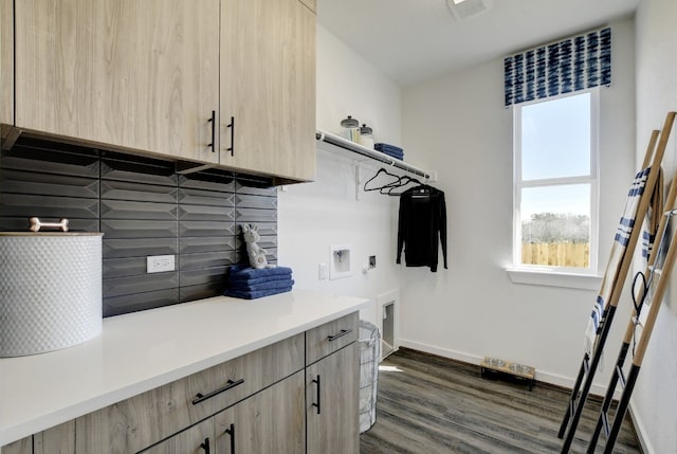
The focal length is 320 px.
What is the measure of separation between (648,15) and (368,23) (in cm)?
174

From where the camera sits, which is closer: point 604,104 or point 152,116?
point 152,116

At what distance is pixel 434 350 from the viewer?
324cm

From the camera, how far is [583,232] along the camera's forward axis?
258 cm

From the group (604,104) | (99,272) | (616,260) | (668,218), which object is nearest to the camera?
(99,272)

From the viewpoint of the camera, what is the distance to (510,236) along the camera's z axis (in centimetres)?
286

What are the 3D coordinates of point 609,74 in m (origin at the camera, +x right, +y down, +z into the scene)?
(2.03, -1.14, 2.40)

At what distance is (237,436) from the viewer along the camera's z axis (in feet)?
3.30

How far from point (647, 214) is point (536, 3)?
155 cm

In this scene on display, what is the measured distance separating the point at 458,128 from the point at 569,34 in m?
1.05

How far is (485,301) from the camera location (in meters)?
2.99

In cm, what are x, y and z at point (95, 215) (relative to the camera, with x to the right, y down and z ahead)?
(-93, -4, 123)

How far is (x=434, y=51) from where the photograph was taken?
9.13 feet

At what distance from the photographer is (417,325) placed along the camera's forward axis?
3365mm

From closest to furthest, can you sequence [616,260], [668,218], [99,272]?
[99,272], [668,218], [616,260]

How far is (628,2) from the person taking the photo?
2184 millimetres

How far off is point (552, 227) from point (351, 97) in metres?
2.03

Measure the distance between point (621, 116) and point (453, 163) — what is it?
1256 millimetres

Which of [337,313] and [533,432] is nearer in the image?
[337,313]

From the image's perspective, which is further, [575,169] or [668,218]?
[575,169]

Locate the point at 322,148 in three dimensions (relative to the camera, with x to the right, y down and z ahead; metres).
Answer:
(-0.12, -0.59, 2.42)

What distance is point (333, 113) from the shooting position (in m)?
2.57

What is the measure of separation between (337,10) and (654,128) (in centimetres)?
211
